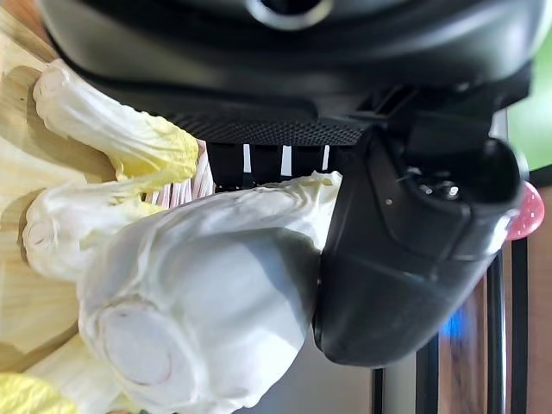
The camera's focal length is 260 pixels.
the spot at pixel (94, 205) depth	0.243 meters
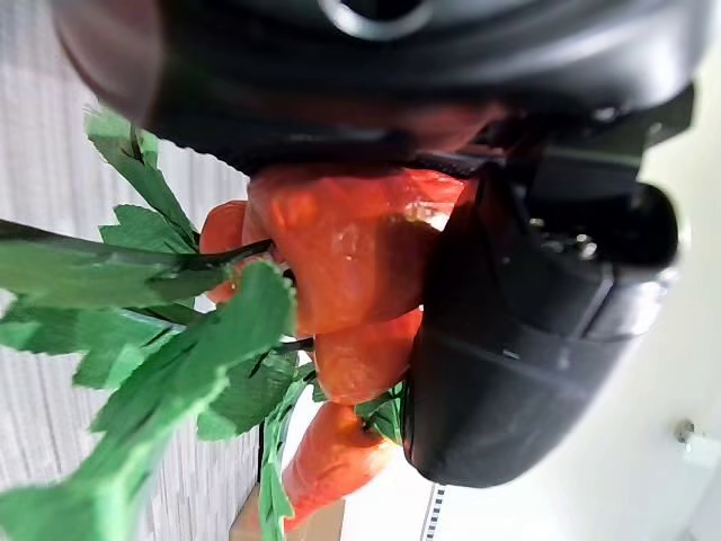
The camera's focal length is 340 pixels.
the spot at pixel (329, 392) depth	0.084 meters
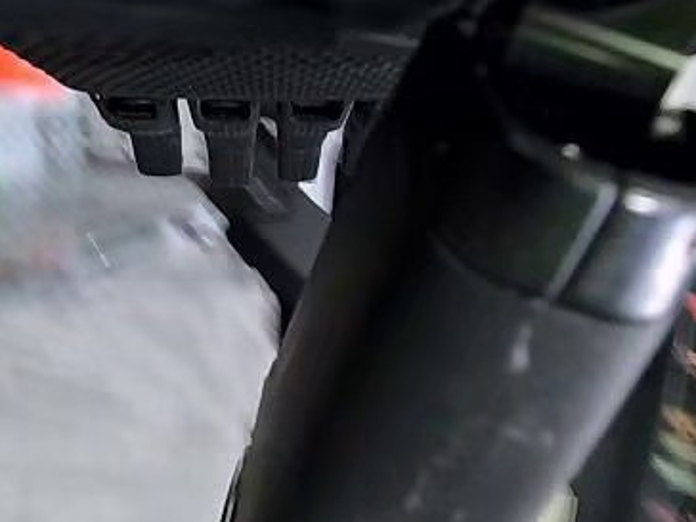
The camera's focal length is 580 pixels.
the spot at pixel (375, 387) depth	0.061 meters
